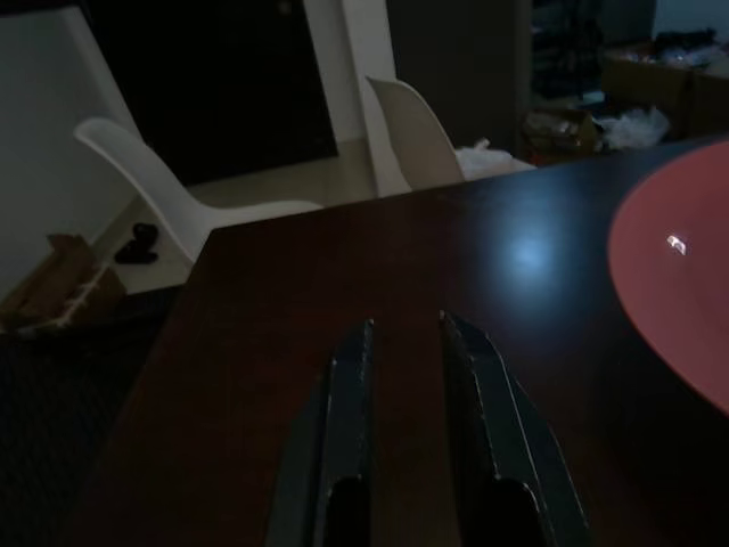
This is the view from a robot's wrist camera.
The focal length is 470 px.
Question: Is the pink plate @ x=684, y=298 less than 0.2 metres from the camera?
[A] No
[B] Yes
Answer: [A] No

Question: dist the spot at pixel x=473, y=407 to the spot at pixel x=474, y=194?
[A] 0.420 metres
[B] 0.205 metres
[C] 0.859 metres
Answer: [A] 0.420 metres

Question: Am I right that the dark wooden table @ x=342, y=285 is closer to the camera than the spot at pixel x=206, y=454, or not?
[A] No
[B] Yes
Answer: [A] No

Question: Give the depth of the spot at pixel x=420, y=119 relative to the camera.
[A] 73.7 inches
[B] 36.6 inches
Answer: [B] 36.6 inches

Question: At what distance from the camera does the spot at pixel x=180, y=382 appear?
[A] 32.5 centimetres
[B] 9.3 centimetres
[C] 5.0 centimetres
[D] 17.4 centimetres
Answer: [A] 32.5 centimetres

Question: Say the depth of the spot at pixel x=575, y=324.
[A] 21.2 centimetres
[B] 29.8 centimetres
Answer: [B] 29.8 centimetres

